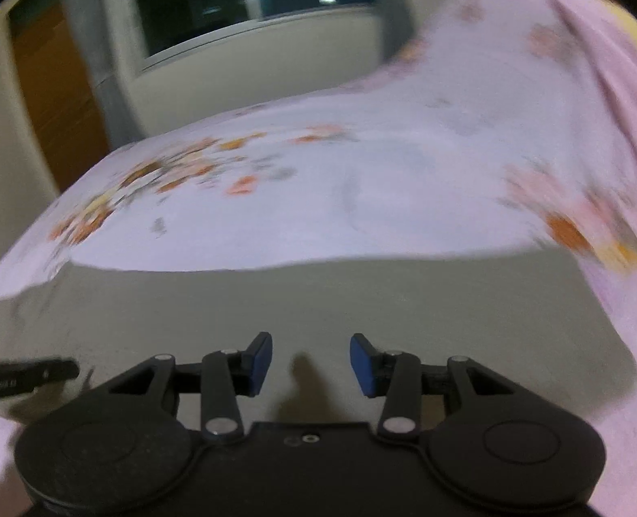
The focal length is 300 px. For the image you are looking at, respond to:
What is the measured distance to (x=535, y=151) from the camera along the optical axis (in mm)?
320

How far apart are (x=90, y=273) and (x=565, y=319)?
48.4 centimetres

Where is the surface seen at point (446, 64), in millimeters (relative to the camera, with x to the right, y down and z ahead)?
(281, -430, 516)

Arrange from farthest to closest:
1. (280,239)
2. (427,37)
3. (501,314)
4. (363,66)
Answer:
(363,66)
(427,37)
(280,239)
(501,314)

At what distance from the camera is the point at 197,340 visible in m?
0.200

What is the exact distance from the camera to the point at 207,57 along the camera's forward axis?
151.6 centimetres

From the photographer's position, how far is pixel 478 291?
7.93 inches

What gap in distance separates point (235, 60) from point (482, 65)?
65.88 inches

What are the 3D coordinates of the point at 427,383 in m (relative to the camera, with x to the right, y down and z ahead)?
(0.035, 0.040, 0.086)

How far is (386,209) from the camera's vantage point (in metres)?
0.314

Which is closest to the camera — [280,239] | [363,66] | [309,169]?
[280,239]

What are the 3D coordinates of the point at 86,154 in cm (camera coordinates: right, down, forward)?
(-179.1, -82.9, 170.7)

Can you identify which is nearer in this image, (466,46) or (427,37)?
(466,46)

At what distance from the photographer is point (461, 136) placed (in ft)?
1.425

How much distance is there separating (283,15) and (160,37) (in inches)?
32.90

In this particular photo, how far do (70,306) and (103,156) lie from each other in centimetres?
215.7

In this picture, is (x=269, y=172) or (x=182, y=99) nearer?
(x=269, y=172)

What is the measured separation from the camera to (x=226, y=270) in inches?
10.46

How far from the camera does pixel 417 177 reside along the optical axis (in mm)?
361

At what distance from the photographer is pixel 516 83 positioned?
338 millimetres

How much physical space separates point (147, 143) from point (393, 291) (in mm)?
1311

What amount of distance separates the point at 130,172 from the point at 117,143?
1.335m

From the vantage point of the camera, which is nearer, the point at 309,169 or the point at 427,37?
the point at 309,169
